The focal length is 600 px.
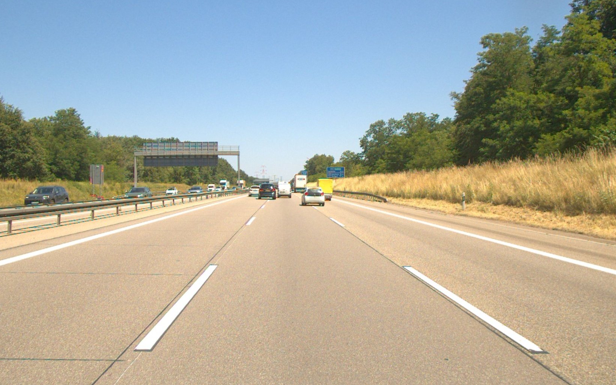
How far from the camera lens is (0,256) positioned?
12.3 meters

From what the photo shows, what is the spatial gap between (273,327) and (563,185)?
23771 millimetres

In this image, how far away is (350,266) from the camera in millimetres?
11418

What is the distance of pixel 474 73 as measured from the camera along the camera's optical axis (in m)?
63.5

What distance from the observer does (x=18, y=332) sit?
20.0 feet

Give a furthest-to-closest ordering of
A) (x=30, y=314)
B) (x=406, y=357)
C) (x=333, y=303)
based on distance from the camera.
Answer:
(x=333, y=303) → (x=30, y=314) → (x=406, y=357)

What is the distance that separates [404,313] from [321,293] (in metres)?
1.60

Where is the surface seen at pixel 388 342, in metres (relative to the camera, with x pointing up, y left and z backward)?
(-1.39, -0.78, -5.93)

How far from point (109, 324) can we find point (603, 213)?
20.9 metres

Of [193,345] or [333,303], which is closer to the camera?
[193,345]

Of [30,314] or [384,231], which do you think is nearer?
[30,314]

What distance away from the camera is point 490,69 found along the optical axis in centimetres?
6524

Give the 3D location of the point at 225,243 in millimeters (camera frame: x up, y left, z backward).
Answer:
(-1246, 2131, -15549)

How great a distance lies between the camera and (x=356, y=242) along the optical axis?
16.2 metres

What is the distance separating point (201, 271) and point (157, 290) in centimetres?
188

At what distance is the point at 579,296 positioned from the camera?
8.64 meters

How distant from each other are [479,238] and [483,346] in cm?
1284

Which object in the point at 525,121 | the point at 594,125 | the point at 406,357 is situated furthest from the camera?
the point at 525,121

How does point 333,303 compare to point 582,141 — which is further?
point 582,141

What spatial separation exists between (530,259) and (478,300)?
5450 mm

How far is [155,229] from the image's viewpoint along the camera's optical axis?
19961 millimetres

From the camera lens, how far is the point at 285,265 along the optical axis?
1138cm

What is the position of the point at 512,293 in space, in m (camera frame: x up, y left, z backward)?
(-1.38, -2.94, -8.81)
